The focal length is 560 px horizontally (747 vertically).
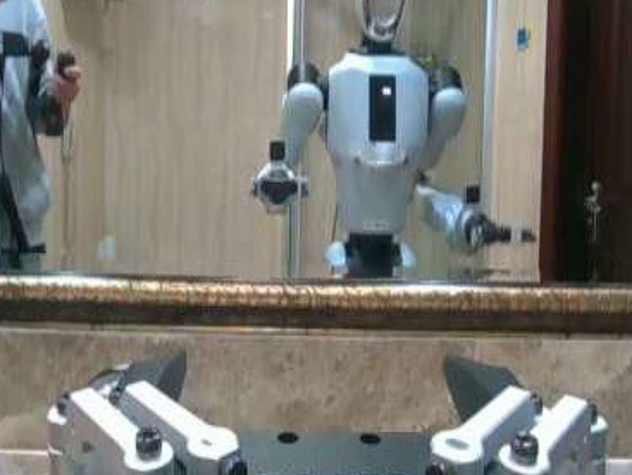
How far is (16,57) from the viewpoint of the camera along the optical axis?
0.656m

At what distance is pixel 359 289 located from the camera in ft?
1.268

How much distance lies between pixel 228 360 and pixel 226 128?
0.829m

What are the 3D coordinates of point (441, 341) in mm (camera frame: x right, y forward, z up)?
(86, 389, -53)

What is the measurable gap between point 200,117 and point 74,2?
29.2 centimetres

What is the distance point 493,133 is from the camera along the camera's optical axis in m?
1.024

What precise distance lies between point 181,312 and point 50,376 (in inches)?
3.45

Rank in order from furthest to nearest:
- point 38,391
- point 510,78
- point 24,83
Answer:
point 510,78, point 24,83, point 38,391

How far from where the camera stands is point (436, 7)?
1240 mm

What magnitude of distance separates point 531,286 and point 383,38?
39.6cm

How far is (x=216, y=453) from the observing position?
0.325ft

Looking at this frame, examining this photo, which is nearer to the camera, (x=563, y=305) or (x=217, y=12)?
(x=563, y=305)

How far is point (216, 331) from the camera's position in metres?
0.369

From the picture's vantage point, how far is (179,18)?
114.6 cm

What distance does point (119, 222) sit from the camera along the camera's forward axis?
43.70 inches

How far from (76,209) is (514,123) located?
77.0cm

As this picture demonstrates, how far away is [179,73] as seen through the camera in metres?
1.142

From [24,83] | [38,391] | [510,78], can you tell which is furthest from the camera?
[510,78]

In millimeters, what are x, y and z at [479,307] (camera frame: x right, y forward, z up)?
(112, 391, -35)

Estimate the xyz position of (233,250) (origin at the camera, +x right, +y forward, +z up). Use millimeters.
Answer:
(-167, 1150, -20)

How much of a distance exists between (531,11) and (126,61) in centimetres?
77.3

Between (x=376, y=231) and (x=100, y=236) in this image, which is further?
(x=100, y=236)

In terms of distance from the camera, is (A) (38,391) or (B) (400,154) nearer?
(A) (38,391)
